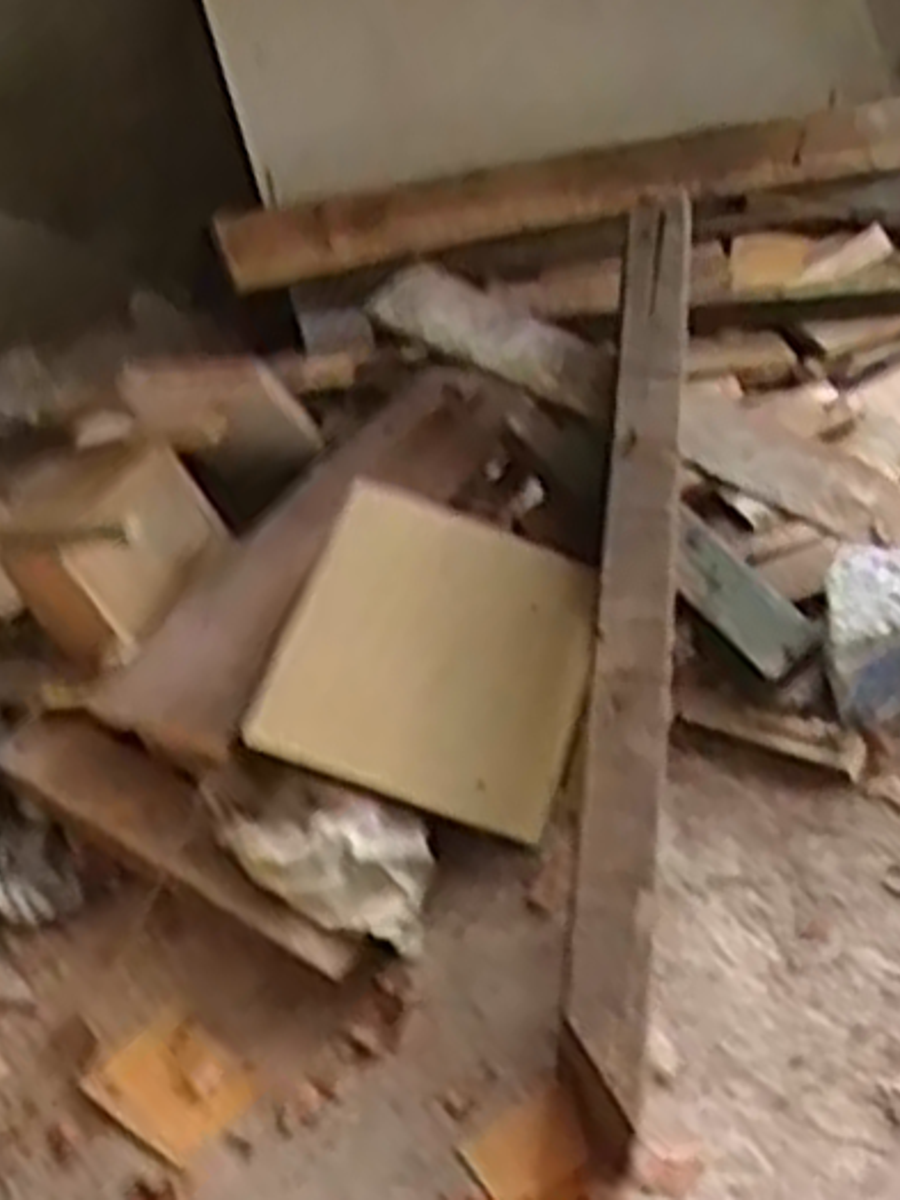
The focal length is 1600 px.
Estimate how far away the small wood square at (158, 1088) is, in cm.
95.6
